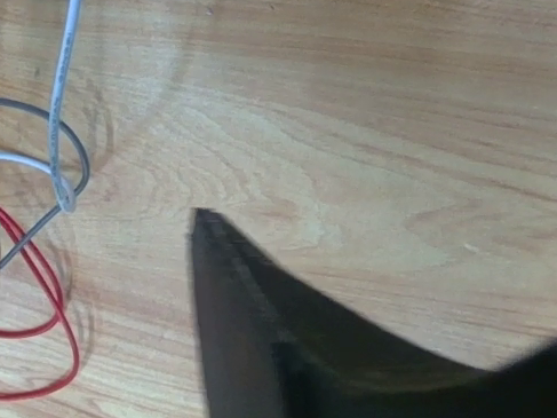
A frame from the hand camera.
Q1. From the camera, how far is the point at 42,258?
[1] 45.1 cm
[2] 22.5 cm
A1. [2] 22.5 cm

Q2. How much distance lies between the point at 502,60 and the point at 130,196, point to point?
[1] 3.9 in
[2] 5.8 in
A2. [1] 3.9 in

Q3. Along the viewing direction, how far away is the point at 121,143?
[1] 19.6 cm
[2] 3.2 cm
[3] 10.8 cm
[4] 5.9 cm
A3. [1] 19.6 cm

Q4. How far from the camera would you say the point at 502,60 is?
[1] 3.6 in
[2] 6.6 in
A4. [2] 6.6 in

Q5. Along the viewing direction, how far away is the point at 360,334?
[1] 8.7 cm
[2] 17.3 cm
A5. [1] 8.7 cm

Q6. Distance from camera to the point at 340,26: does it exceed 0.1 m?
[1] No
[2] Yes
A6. [2] Yes

